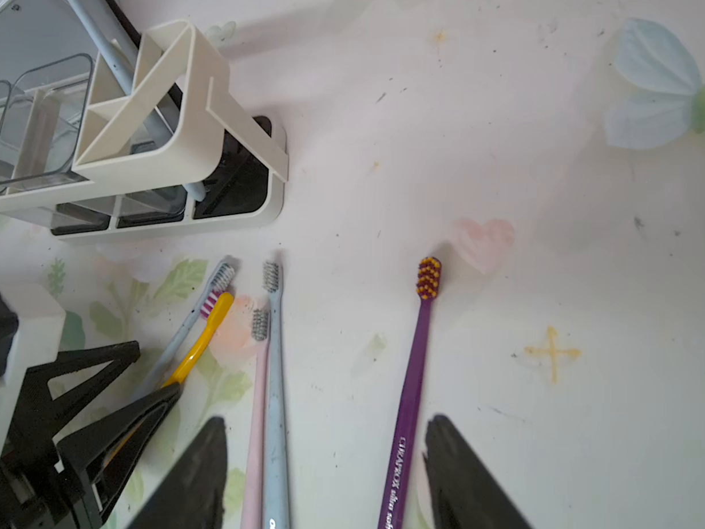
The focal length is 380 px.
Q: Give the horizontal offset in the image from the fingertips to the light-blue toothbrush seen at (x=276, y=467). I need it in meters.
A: 0.032 m left
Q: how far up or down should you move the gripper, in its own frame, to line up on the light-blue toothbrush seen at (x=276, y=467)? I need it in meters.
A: 0.148 m down
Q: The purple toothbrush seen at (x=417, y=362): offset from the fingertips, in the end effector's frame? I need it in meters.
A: 0.053 m right / 0.088 m down / 0.104 m forward
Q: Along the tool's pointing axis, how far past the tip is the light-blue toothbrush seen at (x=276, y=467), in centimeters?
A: 8.3 cm
